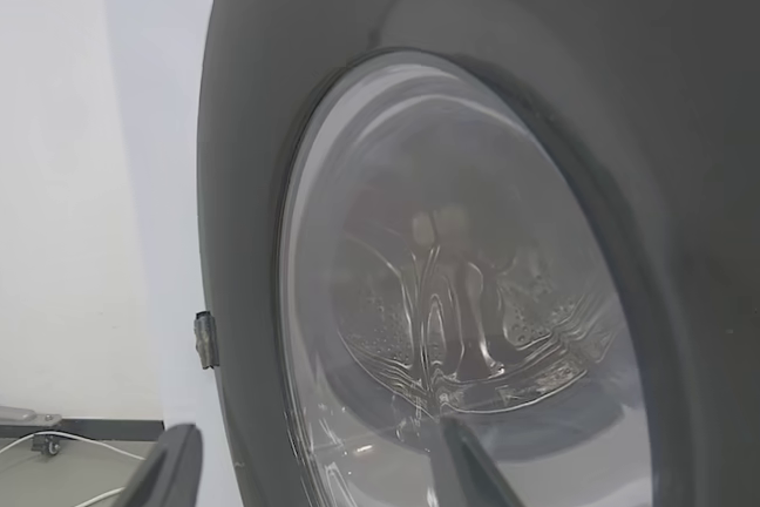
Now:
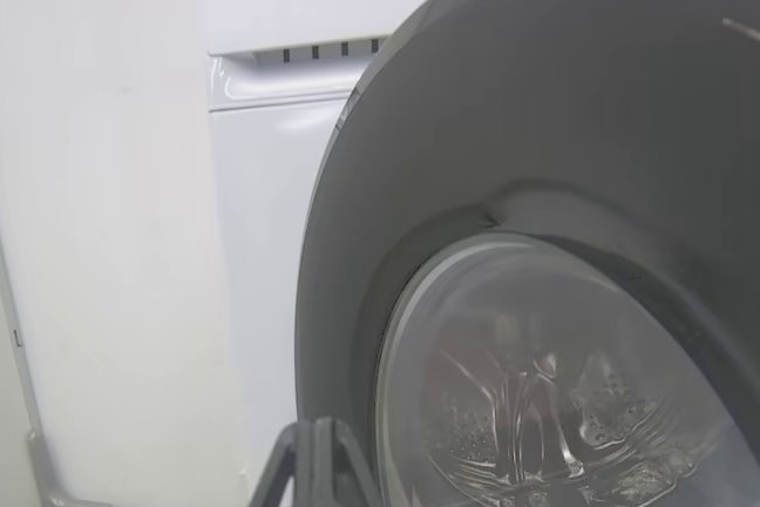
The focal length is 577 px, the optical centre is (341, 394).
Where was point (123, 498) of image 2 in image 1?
[46, 404]
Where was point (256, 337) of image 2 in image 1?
[158, 211]
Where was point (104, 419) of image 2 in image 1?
[21, 321]
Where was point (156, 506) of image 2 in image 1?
[81, 412]
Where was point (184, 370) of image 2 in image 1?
[104, 269]
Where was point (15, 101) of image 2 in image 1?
out of view
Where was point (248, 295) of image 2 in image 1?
[148, 163]
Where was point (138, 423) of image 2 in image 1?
[58, 325]
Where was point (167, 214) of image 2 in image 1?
[78, 94]
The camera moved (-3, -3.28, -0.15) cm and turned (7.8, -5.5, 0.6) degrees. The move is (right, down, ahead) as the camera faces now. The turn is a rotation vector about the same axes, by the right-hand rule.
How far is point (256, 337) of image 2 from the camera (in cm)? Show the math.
Match in image 1: (158, 211)
Lens distortion: small
With the camera's turn undone = (158, 211) rotated by (-7.8, 5.5, -0.6) degrees = (221, 299)
Parallax in y = 299 - 337 = -38 px
Pixels from centre = 299 - 394 = -95 px
Depth = (focal length * move down - pixels from centre * move ahead) / parallax = (577 * (-3.28) - (-95) * (-0.15)) / (-38) = (-1892.56 - 14.25) / (-38) = -1906.81 / (-38) = 50.2 cm
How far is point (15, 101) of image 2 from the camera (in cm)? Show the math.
Match in image 1: out of view, so can't triangulate
Depth: about 103.2 cm
